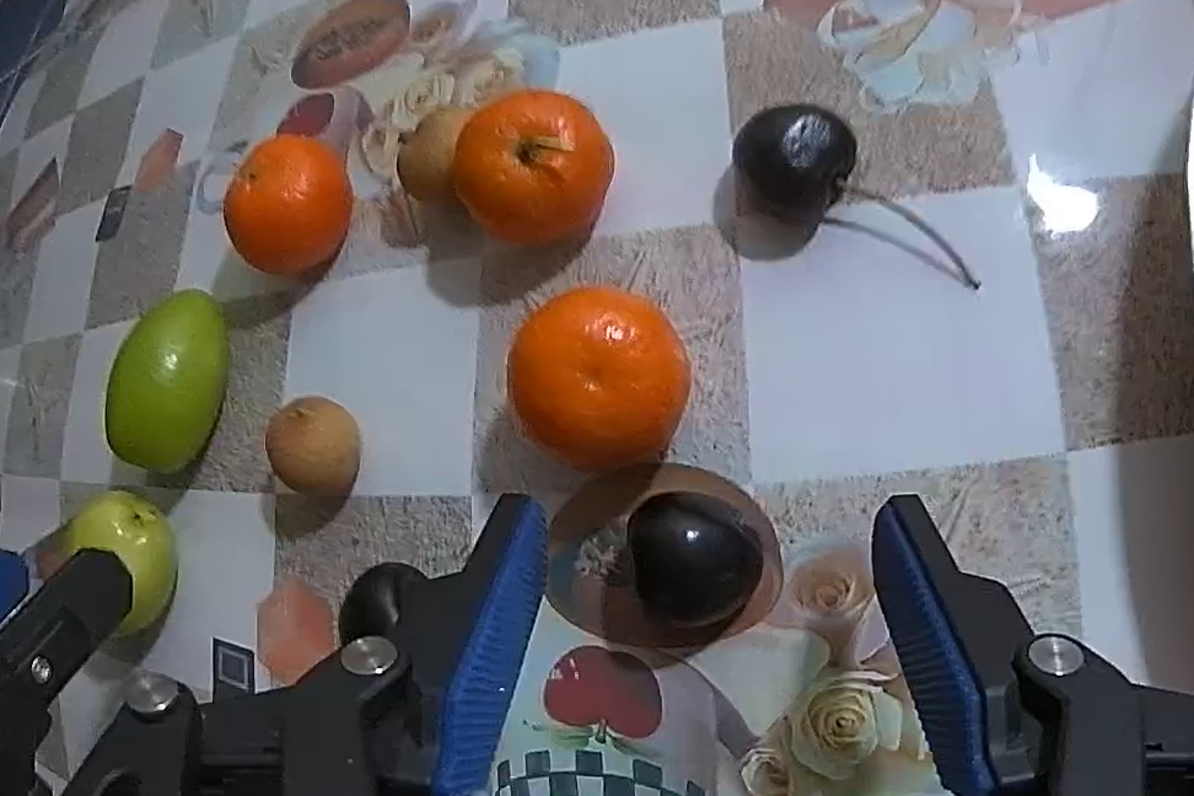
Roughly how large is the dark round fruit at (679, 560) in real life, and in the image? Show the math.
Real size ≈ 2.5 cm
Edge pixels: (632, 567), (761, 549)
Size in pixels = √((761 - 632)² + (567 - 549)²) = 130 px
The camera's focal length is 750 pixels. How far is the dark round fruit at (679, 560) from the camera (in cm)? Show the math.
Distance = focal length · real size / size in pixels = 750 · 2.5 / 130 = 14.4 cm
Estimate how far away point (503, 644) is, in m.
0.091
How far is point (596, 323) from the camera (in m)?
0.142
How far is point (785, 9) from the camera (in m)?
0.191
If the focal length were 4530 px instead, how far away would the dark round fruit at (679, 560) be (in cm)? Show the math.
Distance = focal length · real size / size in pixels = 4530 · 2.5 / 130 = 87.1 cm
